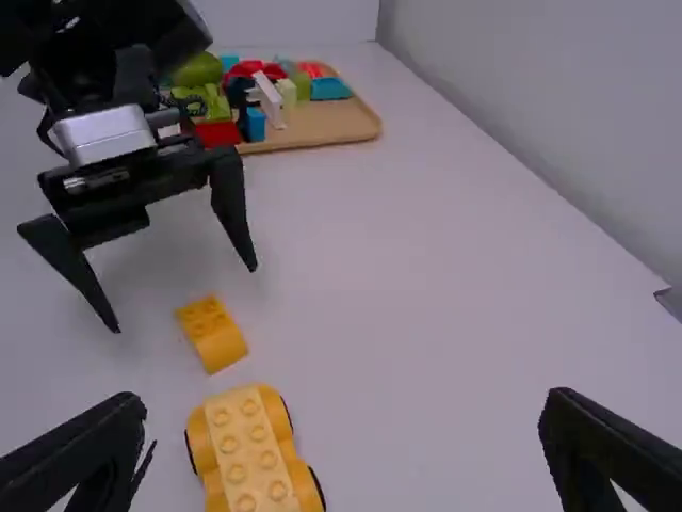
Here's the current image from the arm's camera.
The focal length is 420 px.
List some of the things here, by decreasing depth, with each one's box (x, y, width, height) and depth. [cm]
1. red toy block: [298, 62, 27, 17], 68.1 cm
2. blue toy block: [273, 55, 26, 23], 67.6 cm
3. blue toy block: [220, 54, 20, 20], 63.5 cm
4. blue toy block: [311, 77, 42, 23], 61.7 cm
5. red toy block: [223, 60, 41, 25], 61.4 cm
6. red toy block: [263, 63, 25, 19], 61.2 cm
7. green toy block: [290, 71, 21, 30], 60.4 cm
8. green toy block: [275, 78, 22, 32], 57.4 cm
9. wooden tray: [237, 62, 146, 93], 56.4 cm
10. green toy block: [172, 83, 60, 39], 53.5 cm
11. white toy block: [248, 71, 39, 59], 53.1 cm
12. blue toy block: [247, 107, 19, 35], 49.9 cm
13. yellow toy block: [176, 295, 72, 79], 29.1 cm
14. yellow toy car base: [185, 385, 141, 127], 22.2 cm

